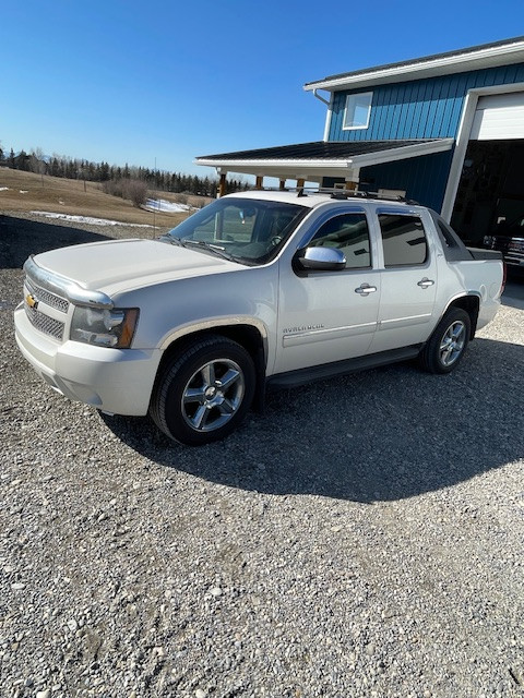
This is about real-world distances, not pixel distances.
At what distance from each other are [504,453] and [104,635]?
11.2 ft

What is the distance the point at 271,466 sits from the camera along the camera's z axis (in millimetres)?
3385

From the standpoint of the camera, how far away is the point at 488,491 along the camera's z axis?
3402mm

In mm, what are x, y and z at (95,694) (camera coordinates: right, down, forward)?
(-639, 1325, 1768)

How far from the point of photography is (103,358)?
2863 mm

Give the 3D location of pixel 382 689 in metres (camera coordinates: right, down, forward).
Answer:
(0.50, 1.41, 1.91)

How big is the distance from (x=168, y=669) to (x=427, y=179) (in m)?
12.7

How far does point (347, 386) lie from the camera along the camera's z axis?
194 inches

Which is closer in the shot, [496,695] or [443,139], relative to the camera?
[496,695]

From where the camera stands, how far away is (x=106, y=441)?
3447 millimetres

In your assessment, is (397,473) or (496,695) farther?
(397,473)

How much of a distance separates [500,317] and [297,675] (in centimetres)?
859

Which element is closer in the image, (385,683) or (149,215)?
(385,683)

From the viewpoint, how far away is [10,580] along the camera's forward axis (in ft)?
7.27

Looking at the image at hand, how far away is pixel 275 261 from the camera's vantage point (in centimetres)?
358

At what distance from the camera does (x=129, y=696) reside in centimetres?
177

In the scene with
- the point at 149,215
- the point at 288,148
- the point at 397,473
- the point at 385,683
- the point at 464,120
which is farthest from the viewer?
the point at 149,215

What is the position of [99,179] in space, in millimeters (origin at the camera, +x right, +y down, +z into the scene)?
(-22996, -24080, 65375)

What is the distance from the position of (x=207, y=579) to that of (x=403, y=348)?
345 centimetres

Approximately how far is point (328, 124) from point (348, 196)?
1280 centimetres

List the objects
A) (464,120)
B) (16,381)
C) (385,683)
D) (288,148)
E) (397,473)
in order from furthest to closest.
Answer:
(288,148) > (464,120) > (16,381) > (397,473) > (385,683)

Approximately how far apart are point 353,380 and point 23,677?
3954 mm

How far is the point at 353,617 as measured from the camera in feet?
7.32
